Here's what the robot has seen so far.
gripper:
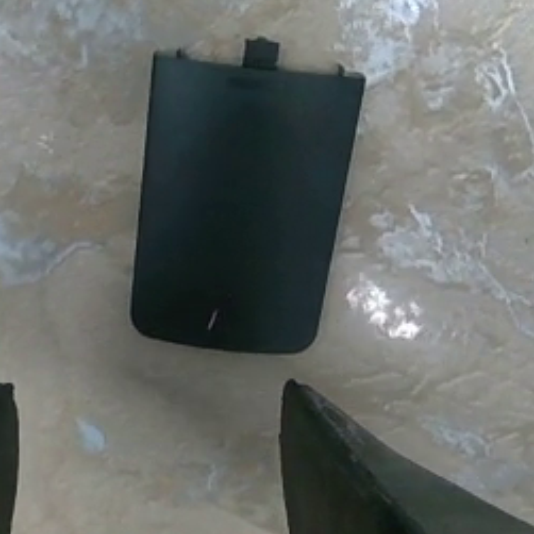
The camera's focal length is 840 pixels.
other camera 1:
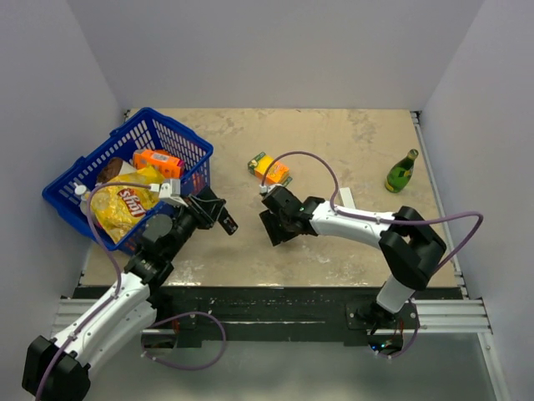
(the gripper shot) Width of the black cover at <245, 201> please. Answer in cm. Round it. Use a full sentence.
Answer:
The true width of the black cover at <245, 201> is 4 centimetres.
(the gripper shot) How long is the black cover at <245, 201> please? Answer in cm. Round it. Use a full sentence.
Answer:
In real life, the black cover at <245, 201> is about 6 centimetres long.
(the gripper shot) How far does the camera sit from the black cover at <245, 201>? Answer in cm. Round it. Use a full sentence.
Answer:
From the look of it, the black cover at <245, 201> is 16 centimetres from the camera.
